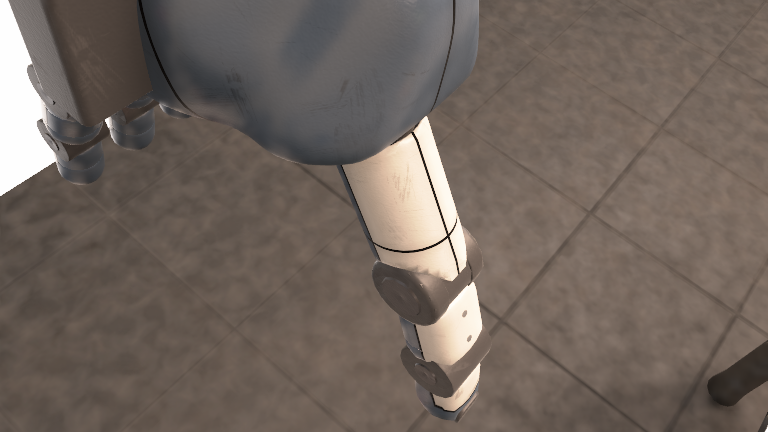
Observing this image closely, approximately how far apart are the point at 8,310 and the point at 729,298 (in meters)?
1.569

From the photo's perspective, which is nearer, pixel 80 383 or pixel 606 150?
pixel 80 383

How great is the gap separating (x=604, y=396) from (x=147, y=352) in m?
0.932

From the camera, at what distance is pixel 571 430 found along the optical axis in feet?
4.573

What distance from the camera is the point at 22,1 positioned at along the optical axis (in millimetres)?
108

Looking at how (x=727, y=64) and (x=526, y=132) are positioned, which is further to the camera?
(x=727, y=64)

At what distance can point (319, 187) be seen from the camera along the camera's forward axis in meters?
1.654

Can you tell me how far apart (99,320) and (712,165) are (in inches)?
61.27

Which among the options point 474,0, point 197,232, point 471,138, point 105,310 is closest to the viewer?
point 474,0

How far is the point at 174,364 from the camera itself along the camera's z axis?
1368 mm

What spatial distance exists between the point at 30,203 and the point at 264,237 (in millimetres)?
516

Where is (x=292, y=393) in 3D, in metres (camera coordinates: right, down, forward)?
(-0.179, 0.347, 1.365)

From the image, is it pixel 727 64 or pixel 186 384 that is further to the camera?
pixel 727 64

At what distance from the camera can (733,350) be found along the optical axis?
1.545 metres

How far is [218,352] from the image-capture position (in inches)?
54.83

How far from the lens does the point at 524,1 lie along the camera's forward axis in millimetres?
2153

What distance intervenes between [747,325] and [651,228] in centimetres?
30.4

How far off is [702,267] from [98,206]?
55.36 inches

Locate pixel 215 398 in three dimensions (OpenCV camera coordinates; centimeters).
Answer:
(-32.4, 35.1, 134.0)

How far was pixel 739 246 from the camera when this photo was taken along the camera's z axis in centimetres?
171.4

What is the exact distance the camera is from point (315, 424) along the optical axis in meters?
1.336

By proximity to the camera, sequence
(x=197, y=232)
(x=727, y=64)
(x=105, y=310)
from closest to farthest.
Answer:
(x=105, y=310), (x=197, y=232), (x=727, y=64)

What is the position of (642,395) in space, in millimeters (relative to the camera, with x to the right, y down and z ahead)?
(540, 375, 1456)
